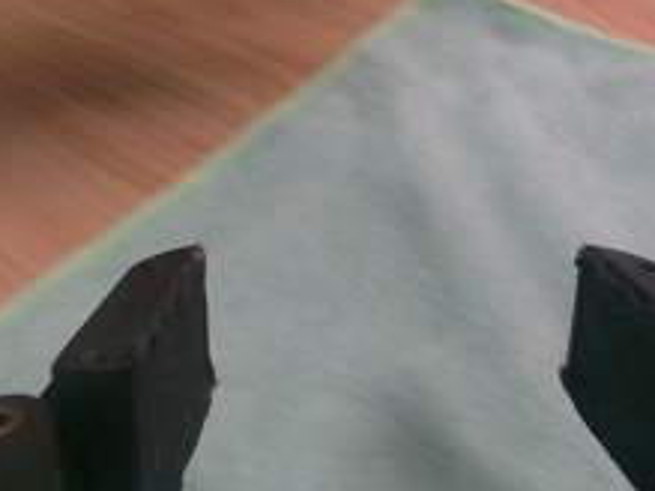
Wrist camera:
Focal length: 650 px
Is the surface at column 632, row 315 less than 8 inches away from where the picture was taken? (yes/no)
Yes
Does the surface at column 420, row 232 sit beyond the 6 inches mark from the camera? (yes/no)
Yes
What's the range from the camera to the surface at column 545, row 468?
5.4 inches
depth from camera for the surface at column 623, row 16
9.7 inches
